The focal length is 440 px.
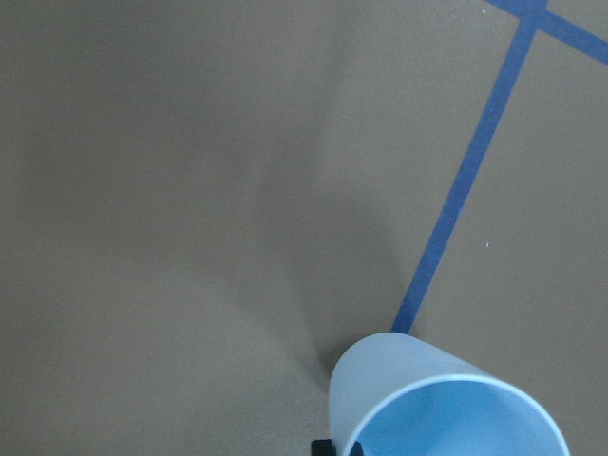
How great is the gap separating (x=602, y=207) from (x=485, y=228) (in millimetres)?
68

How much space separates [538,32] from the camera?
0.708 feet

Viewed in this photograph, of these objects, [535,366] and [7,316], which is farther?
[535,366]

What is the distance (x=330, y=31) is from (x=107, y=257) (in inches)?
5.73

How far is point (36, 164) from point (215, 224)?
0.081m

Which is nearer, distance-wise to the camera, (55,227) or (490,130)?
(55,227)

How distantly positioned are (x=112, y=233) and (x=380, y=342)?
0.136 m

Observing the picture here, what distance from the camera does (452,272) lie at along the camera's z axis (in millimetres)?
229

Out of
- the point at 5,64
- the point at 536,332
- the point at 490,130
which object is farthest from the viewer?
the point at 536,332

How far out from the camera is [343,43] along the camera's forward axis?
0.203 m

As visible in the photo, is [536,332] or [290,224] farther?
[536,332]

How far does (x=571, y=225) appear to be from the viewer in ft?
0.772

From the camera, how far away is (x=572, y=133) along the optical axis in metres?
0.227

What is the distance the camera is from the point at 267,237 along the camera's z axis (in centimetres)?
21.2

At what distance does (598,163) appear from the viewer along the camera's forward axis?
0.760 ft

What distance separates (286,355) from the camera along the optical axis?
0.732 ft

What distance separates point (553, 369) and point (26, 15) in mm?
314

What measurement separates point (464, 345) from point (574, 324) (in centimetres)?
6.6

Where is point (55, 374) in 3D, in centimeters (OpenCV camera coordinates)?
(-11.8, 6.9, 20.8)

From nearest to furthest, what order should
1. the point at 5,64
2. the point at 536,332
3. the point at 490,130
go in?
the point at 5,64 < the point at 490,130 < the point at 536,332

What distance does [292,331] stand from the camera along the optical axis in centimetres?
22.2

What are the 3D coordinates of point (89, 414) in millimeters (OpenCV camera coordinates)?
(-104, 90, 213)

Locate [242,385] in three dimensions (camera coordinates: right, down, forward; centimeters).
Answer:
(-3.1, 7.8, 22.2)
